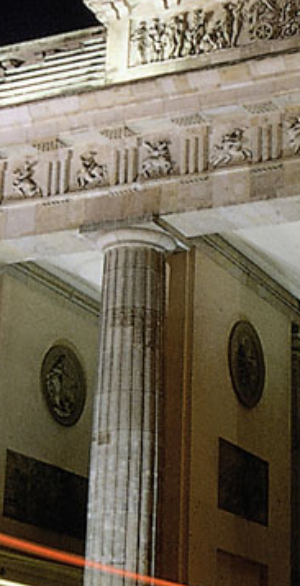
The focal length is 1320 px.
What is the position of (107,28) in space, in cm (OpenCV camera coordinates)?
(-79, -490, 2472)

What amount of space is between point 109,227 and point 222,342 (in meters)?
4.14

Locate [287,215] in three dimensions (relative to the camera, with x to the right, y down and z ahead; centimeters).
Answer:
(237, -132, 2266)

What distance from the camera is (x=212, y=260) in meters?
25.6

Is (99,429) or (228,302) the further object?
(228,302)

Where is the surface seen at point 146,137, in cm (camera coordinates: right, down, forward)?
(-6, -276, 2351)

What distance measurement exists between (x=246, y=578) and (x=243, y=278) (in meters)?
6.13

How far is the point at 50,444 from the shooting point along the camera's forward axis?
27594 millimetres

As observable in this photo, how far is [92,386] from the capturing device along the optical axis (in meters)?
29.4

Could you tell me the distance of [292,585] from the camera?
27785 mm

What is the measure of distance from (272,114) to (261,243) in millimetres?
4750

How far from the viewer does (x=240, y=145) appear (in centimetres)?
2263

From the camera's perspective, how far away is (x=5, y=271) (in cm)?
2644

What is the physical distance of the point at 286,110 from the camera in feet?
73.6

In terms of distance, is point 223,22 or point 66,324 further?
point 66,324

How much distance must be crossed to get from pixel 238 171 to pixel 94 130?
2.94 m

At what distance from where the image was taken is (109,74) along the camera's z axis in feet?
79.8

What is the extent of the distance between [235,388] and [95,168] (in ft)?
18.0

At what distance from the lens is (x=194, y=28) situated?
24006mm

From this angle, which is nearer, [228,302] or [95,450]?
[95,450]

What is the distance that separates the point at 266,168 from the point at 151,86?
2.52 m
